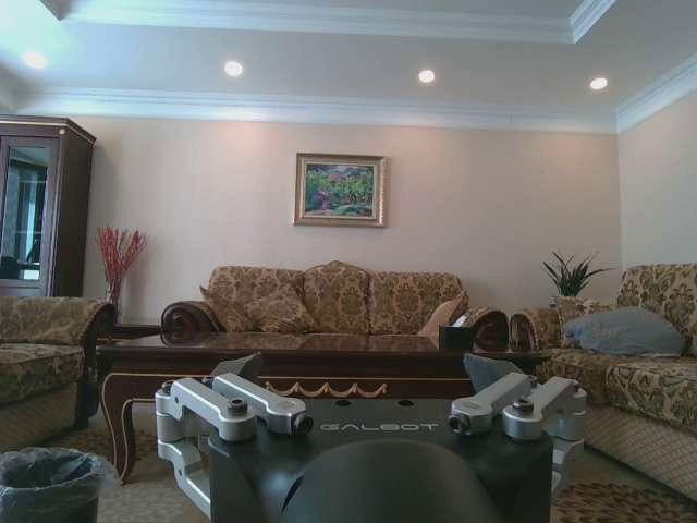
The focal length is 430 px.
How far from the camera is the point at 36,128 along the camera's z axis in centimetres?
330.0

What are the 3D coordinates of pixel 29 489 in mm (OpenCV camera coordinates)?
(-696, 501, 940)

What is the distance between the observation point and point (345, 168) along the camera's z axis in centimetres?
381.2

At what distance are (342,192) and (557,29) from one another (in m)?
1.99

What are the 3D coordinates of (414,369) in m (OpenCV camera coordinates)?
(0.269, 0.399, 1.616)

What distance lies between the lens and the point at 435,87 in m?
3.64

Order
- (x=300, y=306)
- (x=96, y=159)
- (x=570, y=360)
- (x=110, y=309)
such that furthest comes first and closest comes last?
1. (x=96, y=159)
2. (x=300, y=306)
3. (x=110, y=309)
4. (x=570, y=360)

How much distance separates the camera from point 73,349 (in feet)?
6.63

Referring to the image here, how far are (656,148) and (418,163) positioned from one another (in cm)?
194.8

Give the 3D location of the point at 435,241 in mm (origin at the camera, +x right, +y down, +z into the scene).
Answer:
(816, -208, 3797)

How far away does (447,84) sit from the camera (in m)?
3.57

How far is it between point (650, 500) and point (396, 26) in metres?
2.92

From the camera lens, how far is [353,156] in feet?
12.51

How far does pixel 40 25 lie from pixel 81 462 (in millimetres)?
3122

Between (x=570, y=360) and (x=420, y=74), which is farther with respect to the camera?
(x=420, y=74)

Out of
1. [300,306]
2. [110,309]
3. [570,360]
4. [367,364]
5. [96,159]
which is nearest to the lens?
[367,364]

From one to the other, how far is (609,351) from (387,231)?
6.868ft

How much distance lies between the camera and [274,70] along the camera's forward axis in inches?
134.65

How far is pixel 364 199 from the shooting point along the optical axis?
12.465 feet

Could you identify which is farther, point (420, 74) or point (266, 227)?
point (266, 227)

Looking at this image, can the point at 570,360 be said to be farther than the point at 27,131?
No

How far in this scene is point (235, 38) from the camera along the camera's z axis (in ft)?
9.90

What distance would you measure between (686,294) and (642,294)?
0.29 meters
